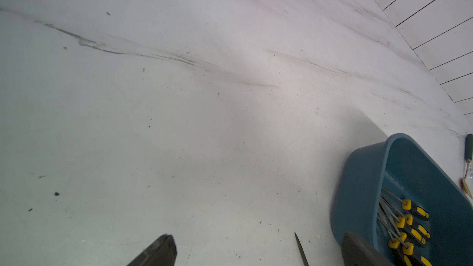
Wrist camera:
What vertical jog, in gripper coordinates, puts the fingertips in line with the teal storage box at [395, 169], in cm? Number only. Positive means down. 7.8
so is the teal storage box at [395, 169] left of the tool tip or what nope
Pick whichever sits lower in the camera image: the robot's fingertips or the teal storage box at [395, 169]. the robot's fingertips
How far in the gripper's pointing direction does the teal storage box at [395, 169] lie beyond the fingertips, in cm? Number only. 16.8
